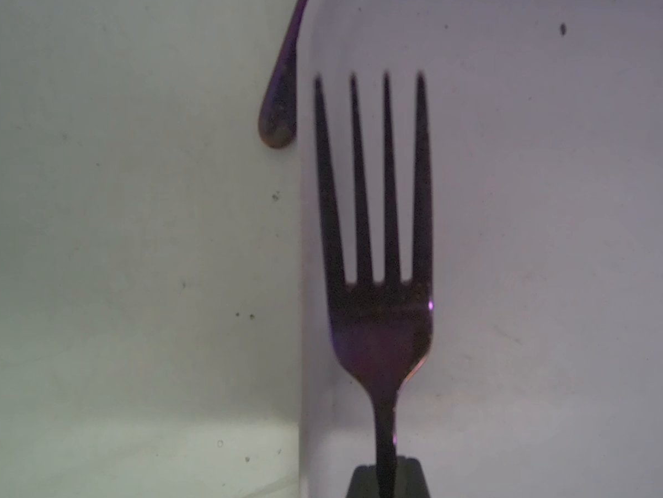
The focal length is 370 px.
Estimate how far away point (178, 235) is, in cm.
11.1
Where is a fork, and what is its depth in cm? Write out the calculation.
Pixel: (378, 313)
Endpoints: (331, 338), (432, 333)
Span in the image = √((432 − 331)² + (338 − 333)²) = 101 px
Real span ≈ 2.3 cm
Depth = focal length × real span / span in the image = 370 × 2.3 / 101 = 8.4 cm
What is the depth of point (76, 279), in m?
0.111
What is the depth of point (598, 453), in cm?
13.1
